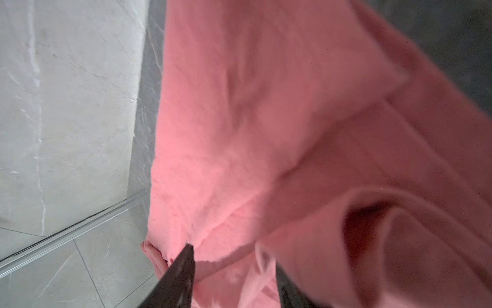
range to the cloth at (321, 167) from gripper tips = 6.2 cm
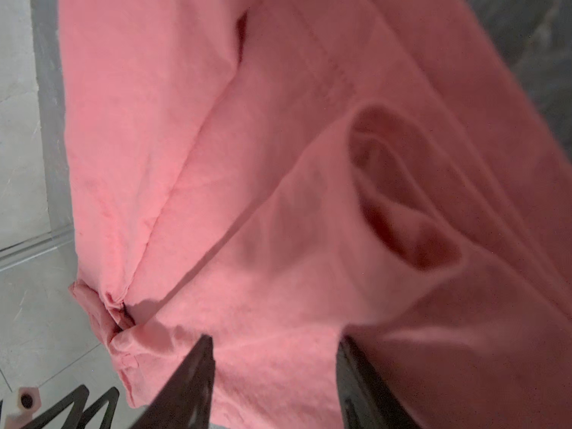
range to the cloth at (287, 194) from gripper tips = 5.4 cm
